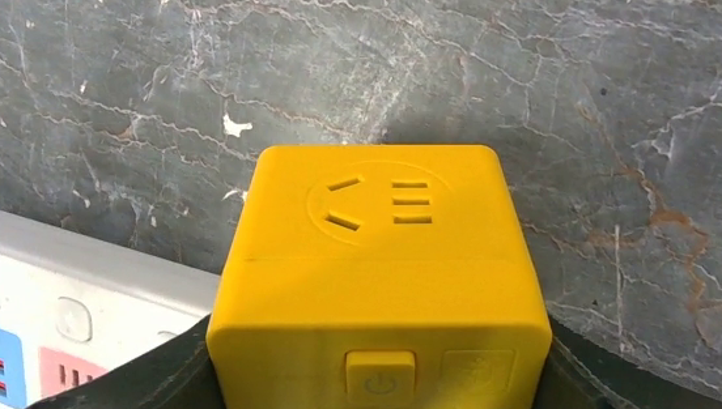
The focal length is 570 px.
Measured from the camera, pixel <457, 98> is 16.0 centimetres away.
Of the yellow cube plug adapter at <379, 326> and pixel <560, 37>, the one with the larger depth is pixel <560, 37>.
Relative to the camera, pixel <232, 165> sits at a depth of 19.3 centimetres.
